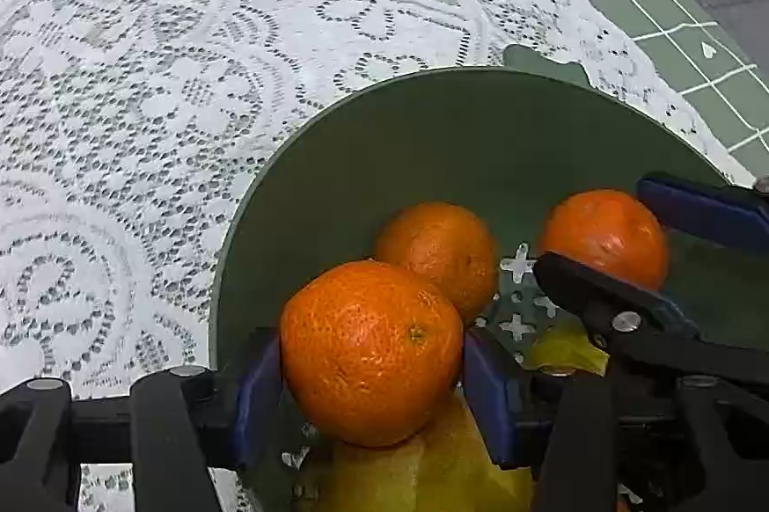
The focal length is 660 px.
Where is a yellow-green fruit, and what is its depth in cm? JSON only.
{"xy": [421, 477], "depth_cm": 15.7}
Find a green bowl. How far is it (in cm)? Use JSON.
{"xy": [465, 103], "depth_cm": 22.3}
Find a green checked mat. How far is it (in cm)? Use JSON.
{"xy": [667, 24], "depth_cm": 42.2}
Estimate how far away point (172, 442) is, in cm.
8.2
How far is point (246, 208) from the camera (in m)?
0.168
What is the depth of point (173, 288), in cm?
23.6
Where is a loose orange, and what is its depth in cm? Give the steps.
Pixel: (438, 248)
Edge pixels: (396, 215), (496, 286)
Size in pixels = sqrt((496 - 396)^2 + (286 - 215)^2) = 123 px
Physical size: about 4.4 cm
Depth = focal length * physical size / size in pixels = 660 * 4.4 / 123 = 23.6 cm
